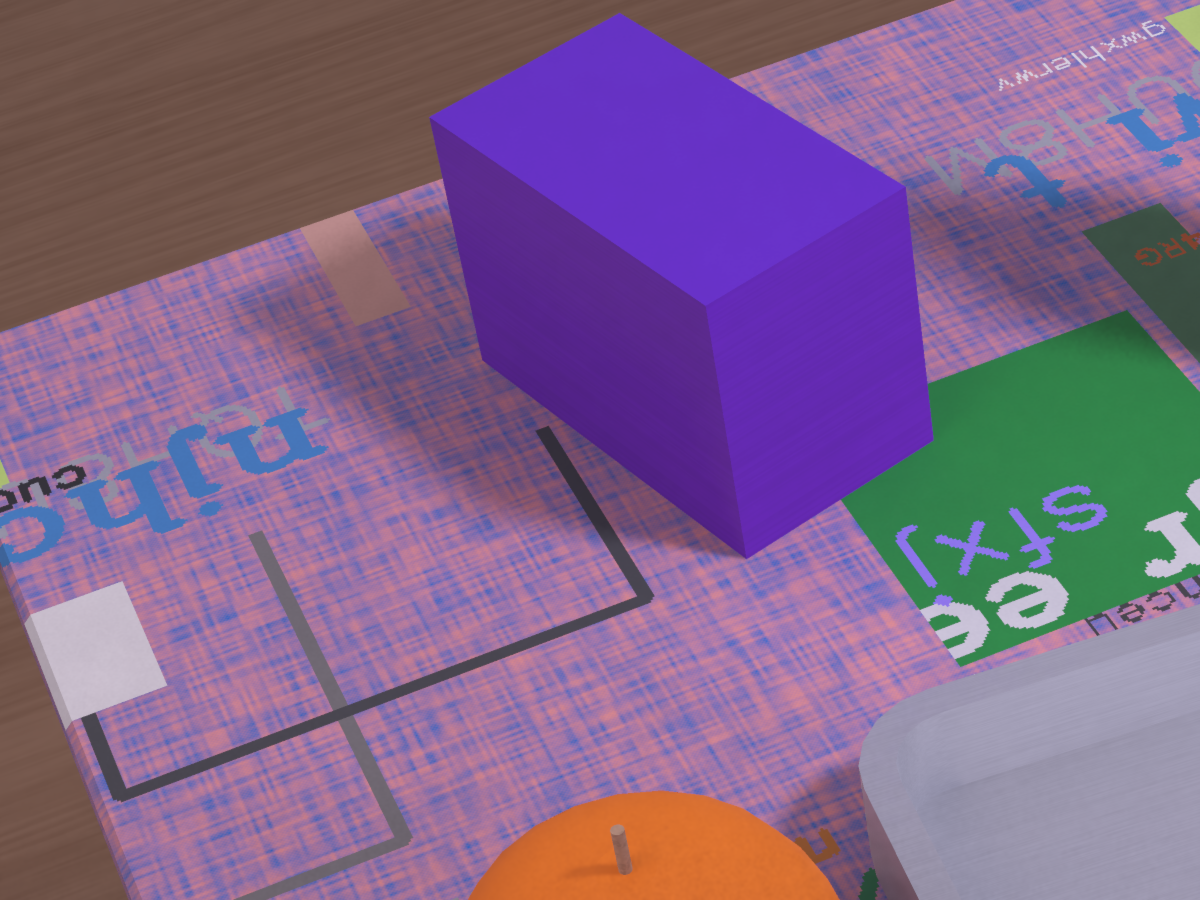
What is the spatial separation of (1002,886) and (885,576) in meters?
0.10

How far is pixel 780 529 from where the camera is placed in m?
0.77

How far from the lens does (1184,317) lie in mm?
805

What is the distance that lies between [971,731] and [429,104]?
5.513ft

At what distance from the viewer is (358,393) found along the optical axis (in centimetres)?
82.9

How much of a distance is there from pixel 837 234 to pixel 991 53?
0.603 feet

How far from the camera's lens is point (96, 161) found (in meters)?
2.34

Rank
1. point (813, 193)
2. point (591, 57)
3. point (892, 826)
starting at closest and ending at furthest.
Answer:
point (892, 826)
point (813, 193)
point (591, 57)

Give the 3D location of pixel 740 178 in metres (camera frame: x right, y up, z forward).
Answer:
(0.031, 0.059, 0.749)

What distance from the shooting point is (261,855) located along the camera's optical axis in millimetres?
716

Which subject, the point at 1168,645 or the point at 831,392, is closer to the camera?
the point at 1168,645

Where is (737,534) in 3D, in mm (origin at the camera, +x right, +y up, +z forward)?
(31, -19, 761)

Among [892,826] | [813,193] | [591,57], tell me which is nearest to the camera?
[892,826]

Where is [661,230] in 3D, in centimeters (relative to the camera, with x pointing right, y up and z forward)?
(1.3, 4.7, 73.9)

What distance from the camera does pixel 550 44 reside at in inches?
93.18

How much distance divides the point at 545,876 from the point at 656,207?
0.629 ft

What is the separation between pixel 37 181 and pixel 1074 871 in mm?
1744

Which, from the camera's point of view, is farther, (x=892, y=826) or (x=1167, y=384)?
(x=1167, y=384)

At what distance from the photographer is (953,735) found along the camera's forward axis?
688 millimetres

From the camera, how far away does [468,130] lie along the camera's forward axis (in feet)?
2.56

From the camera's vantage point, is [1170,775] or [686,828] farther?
[1170,775]

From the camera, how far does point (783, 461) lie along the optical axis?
755mm

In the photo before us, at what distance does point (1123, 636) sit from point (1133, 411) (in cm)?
10.3
